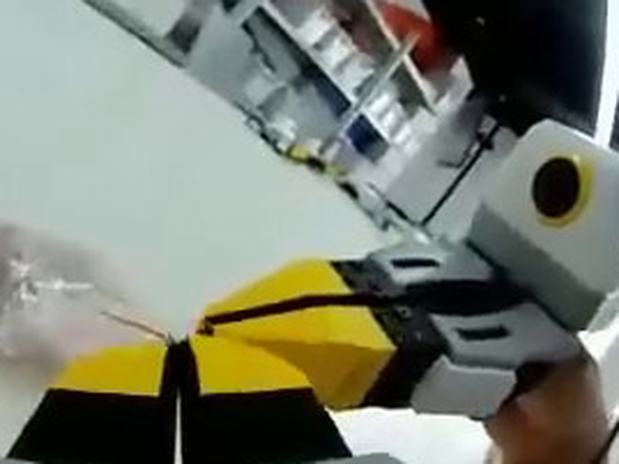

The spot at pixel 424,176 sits 18 ft from the camera.
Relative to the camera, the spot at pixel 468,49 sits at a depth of 16 ft.
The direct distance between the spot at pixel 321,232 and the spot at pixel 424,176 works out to 16 ft.
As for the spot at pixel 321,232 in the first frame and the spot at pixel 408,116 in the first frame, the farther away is the spot at pixel 408,116 in the first frame.
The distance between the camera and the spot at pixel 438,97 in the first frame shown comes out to 17 ft.
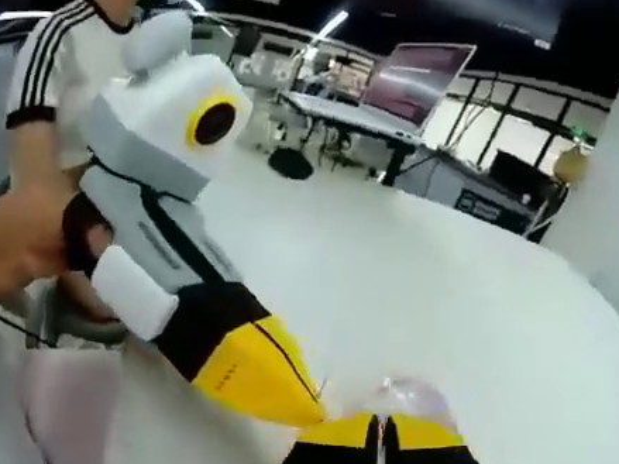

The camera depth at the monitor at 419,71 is 2 ft.
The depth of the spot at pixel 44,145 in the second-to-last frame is 1 ft.
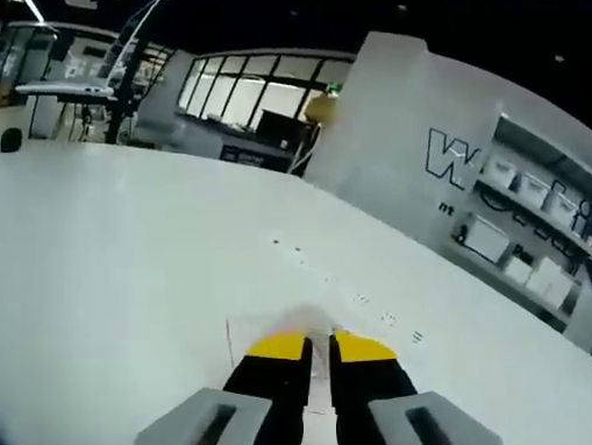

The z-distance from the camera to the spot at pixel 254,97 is 14 ft.
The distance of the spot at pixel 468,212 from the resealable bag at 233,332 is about 8 ft.
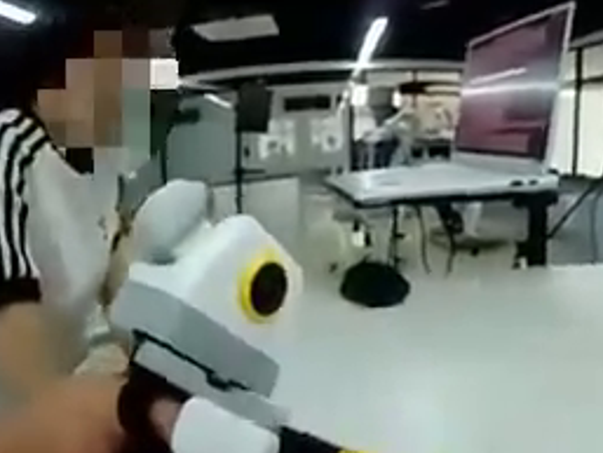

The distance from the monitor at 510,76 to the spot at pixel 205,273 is 2 ft.
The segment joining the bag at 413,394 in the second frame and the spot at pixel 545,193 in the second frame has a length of 9 ft.
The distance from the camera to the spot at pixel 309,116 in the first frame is 14 ft.
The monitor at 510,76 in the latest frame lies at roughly 2 ft from the camera.
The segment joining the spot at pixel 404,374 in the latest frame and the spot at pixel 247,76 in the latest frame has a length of 18 ft.
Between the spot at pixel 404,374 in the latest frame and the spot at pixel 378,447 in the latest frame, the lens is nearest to the spot at pixel 378,447 in the latest frame.
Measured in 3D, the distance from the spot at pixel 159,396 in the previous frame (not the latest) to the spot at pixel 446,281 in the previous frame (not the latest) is 2 ft.
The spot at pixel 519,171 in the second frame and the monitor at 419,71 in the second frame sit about 9 ft from each other.
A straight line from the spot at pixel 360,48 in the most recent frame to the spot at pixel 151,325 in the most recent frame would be 18 ft long.
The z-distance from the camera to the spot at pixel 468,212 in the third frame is 6 ft.
